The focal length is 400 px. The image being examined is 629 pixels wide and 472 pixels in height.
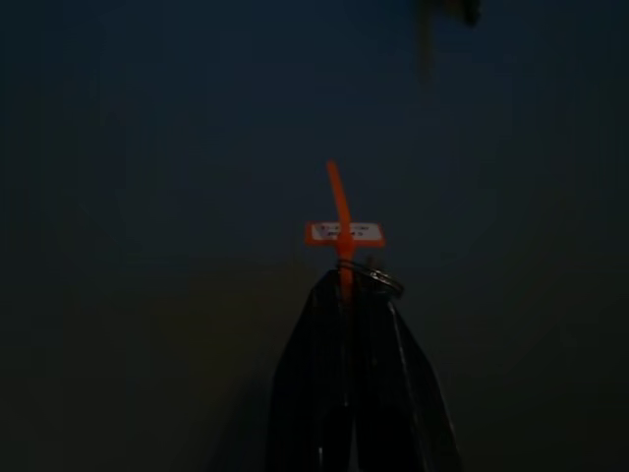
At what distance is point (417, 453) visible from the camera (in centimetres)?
6.3

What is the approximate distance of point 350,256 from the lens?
0.115 meters

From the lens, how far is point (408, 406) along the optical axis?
0.225ft

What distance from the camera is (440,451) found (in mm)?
64

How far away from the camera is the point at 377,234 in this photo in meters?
0.120
